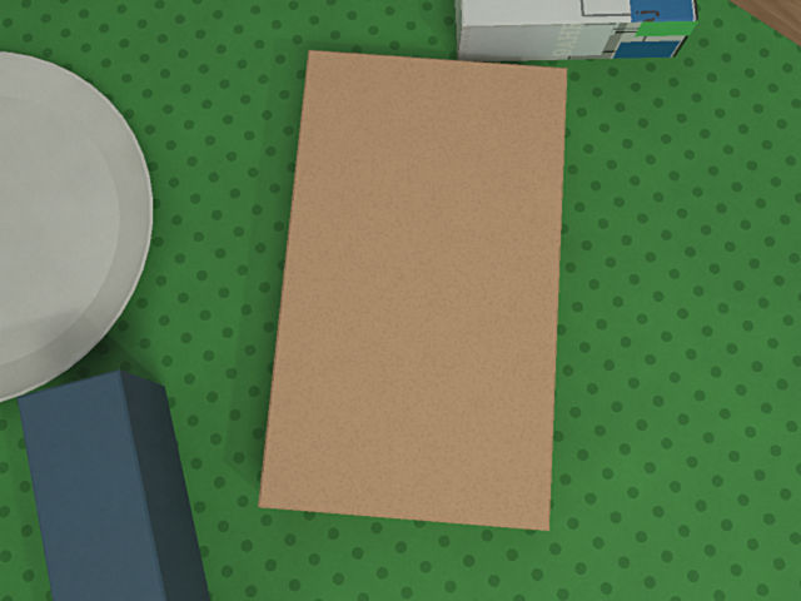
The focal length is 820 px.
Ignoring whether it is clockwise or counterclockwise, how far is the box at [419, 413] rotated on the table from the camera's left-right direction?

86°

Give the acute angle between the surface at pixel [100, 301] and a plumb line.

69°

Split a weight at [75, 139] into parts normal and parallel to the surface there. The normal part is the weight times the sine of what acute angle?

90°

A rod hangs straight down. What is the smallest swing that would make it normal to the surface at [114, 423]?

0°

